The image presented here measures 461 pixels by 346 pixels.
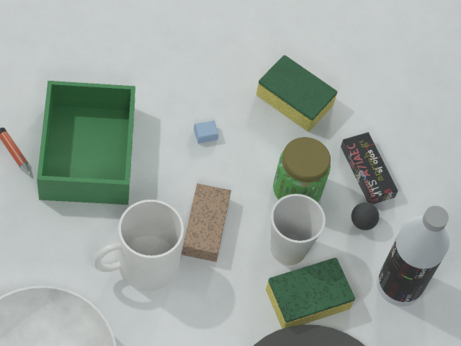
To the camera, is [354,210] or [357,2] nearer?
[354,210]

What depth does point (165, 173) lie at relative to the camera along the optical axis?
1658 mm

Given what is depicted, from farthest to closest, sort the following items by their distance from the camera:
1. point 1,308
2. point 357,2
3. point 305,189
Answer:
1. point 357,2
2. point 305,189
3. point 1,308

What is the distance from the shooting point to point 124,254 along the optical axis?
1499 mm

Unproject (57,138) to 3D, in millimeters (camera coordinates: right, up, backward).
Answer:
(-252, 50, -1666)

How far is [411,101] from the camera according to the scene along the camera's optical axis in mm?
1761

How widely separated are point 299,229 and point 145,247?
0.216m

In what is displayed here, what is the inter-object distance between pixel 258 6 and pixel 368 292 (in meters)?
0.509

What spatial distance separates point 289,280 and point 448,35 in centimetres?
53.0

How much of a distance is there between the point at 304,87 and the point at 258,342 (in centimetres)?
40.3

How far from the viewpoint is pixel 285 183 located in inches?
62.90

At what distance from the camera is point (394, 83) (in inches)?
69.86

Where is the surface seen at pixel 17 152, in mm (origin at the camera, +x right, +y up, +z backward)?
(-304, 29, -1637)

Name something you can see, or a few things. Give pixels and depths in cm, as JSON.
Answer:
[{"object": "block", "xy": [206, 131], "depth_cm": 167.9}, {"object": "ball", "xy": [365, 216], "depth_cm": 161.1}]

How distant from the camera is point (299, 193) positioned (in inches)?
63.04

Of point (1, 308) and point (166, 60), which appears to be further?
point (166, 60)

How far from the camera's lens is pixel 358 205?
1.624 metres

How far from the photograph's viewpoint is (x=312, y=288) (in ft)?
5.088
